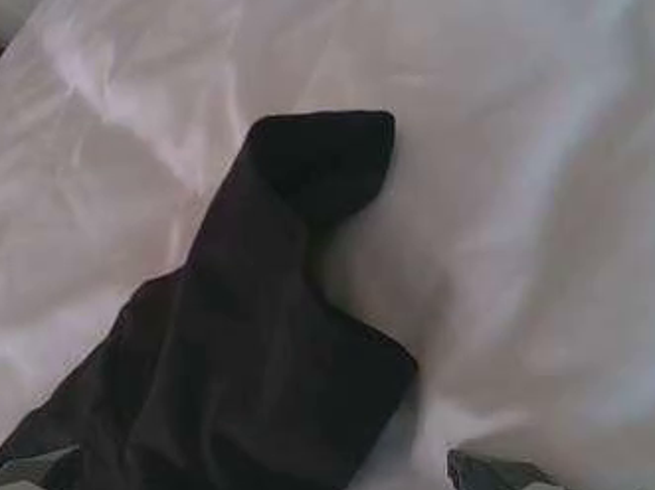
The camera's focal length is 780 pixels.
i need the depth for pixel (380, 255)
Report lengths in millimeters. 279
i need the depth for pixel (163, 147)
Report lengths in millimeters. 523
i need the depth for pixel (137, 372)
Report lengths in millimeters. 374
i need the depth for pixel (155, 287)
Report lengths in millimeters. 404
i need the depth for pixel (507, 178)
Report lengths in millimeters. 256
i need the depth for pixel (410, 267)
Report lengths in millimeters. 266
